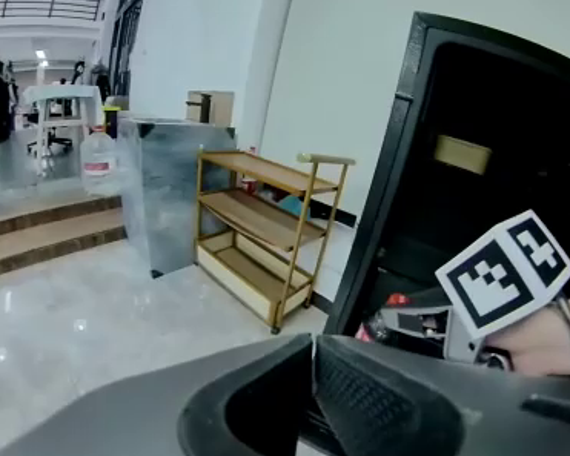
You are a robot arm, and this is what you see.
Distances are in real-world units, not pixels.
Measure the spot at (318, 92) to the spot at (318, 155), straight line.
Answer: around 0.597m
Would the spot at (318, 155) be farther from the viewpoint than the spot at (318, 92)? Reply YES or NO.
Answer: NO
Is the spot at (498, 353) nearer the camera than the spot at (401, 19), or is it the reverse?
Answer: the spot at (498, 353)
